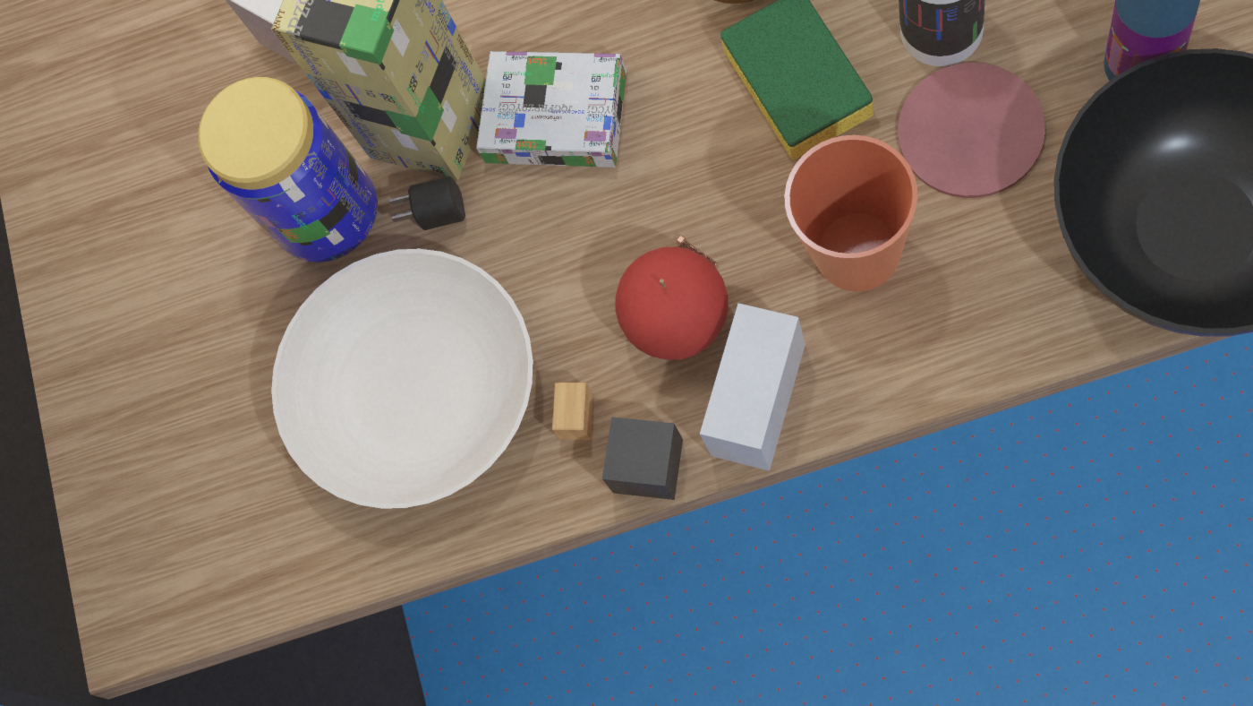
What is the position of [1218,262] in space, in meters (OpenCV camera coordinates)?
(0.369, -0.057, 1.104)

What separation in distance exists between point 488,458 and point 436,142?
0.211m

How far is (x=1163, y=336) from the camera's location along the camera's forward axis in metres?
1.100

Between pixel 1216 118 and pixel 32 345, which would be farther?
pixel 32 345

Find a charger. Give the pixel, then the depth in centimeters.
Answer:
[432, 203], 117.6 centimeters

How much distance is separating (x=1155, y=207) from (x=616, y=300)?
34.6cm

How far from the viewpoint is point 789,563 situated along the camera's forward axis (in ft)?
6.498

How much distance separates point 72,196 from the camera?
1.261 metres

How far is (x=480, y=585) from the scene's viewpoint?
6.669ft

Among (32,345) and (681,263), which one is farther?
(32,345)

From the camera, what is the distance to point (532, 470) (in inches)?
45.03

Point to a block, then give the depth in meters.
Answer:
(643, 458), 1.092 meters

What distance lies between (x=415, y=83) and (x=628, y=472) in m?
0.275

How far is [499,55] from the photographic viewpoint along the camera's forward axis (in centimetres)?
120.6

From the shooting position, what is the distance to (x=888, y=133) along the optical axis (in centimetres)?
117.1

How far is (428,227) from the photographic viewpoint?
119.4 centimetres

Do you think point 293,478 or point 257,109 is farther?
point 293,478

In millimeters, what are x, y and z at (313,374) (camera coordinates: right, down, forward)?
(-207, 14, 1172)

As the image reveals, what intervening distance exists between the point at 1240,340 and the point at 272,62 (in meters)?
1.185
